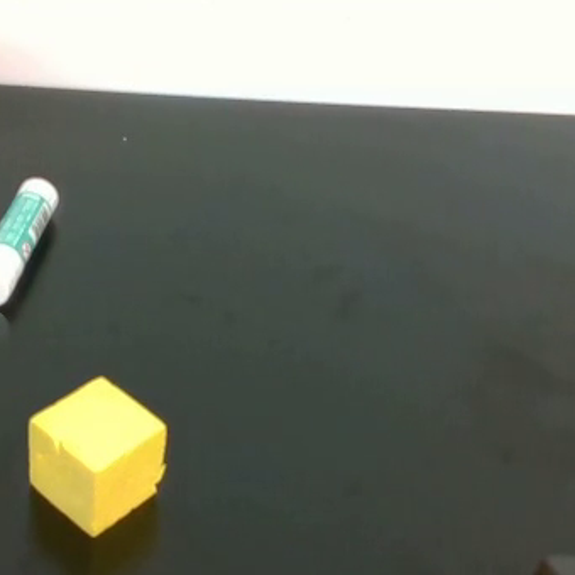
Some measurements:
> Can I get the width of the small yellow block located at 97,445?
51 mm.
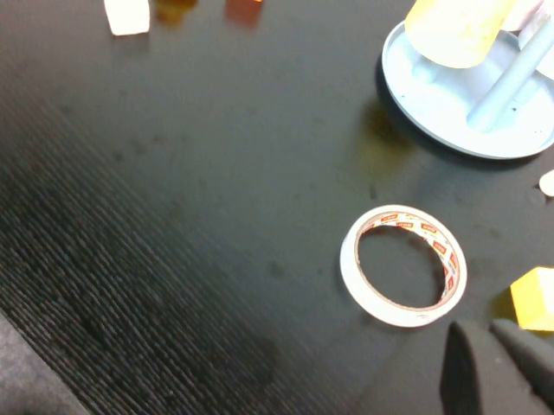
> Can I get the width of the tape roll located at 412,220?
87 mm.
